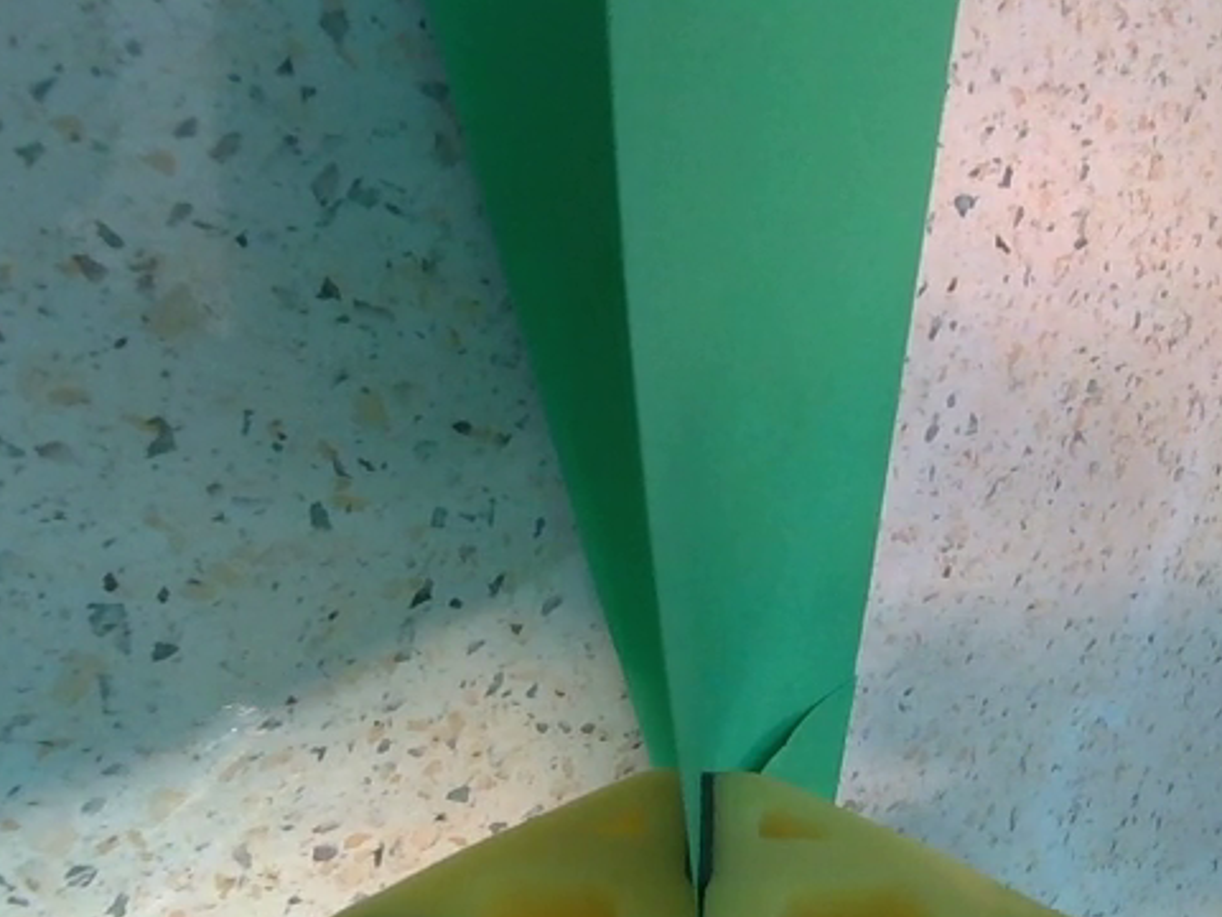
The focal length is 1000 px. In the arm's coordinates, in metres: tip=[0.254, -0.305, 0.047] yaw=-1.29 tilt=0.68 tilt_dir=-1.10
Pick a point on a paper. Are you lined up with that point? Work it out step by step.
Paper: pixel (698, 42)
Going straight down, the gripper lands at: (515, 659)
Gap right in the image ≈ 0.025 m
Gap up in the image ≈ 0.070 m
Image right, in the arm's axes = (cos(yaw), sin(yaw)) = (cos(-1.29), sin(-1.29)) = (0.277, -0.961)
Image up, in the arm's axes = (-sin(yaw), cos(yaw)) = (0.961, 0.277)
Move = gap right × image right + gap up × image up = 0.025 × (0.277, -0.961) + 0.070 × (0.961, 0.277) = (0.074, -0.005) m
New position = tip + move = (0.254, -0.305) + (0.074, -0.005) = (0.328, -0.310) m
Distance to move = √(0.074² + (-0.005)²) = 0.074 m
Lined up (within 0.02 m)? 0.074 ≥ 0.02, so no
